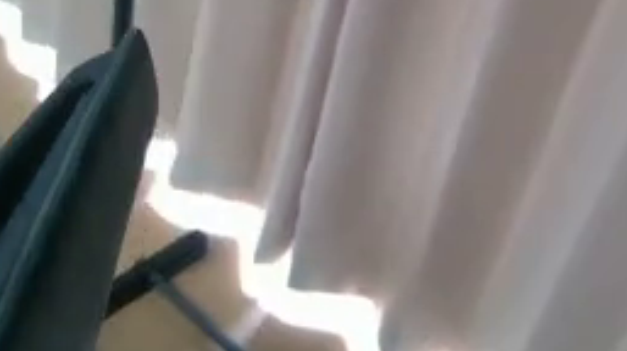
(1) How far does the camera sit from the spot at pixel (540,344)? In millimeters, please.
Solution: 1006 millimeters.
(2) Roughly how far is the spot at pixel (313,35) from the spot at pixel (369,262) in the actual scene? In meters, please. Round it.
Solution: 0.36 meters.
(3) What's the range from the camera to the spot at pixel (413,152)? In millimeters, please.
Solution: 996 millimeters.
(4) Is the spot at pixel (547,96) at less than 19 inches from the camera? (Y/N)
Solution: N.
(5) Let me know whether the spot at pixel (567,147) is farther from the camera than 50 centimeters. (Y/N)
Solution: Y.
